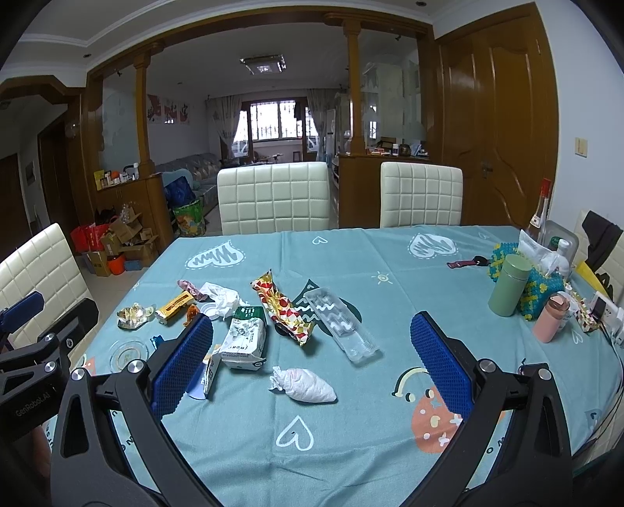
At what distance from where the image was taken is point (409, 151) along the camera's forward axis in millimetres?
2040

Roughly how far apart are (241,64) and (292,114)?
2009mm

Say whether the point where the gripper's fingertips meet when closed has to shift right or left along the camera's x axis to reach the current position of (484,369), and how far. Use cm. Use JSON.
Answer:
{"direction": "right", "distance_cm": 6.1}

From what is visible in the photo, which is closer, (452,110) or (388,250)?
(388,250)

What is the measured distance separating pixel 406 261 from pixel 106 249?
266.5 cm

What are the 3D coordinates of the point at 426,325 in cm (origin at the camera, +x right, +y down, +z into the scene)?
(5.2, 3.4, 9.7)

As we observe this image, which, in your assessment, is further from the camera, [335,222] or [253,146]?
[253,146]

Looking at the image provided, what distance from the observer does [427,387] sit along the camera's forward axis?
26.5 centimetres

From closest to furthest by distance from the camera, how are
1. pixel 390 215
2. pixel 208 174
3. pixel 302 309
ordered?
pixel 302 309 < pixel 390 215 < pixel 208 174

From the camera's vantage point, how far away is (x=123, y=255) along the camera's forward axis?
1941mm

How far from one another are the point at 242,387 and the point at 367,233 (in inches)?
22.37

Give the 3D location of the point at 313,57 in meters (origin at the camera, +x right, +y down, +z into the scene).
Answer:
(0.039, -3.237, 3.095)

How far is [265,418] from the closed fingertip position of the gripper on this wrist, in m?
0.212

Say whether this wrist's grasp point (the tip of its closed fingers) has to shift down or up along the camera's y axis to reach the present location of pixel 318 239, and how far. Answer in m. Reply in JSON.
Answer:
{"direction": "up", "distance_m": 0.069}

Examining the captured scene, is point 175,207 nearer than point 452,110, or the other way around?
point 452,110

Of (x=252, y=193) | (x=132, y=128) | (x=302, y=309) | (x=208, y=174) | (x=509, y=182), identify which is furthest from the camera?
(x=208, y=174)

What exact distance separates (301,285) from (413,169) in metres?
0.669

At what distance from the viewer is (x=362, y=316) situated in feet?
1.345

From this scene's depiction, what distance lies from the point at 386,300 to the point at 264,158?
17.495ft

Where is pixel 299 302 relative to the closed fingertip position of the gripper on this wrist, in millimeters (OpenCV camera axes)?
(-23, 62, 320)

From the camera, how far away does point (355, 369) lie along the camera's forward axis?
308mm

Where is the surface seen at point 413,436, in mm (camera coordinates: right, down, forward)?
(121, 222, 203)

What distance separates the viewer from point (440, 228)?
746mm

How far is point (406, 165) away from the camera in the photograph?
2.750ft

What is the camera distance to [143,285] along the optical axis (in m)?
0.489

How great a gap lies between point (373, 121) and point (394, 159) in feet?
2.384

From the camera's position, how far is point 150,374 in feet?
0.204
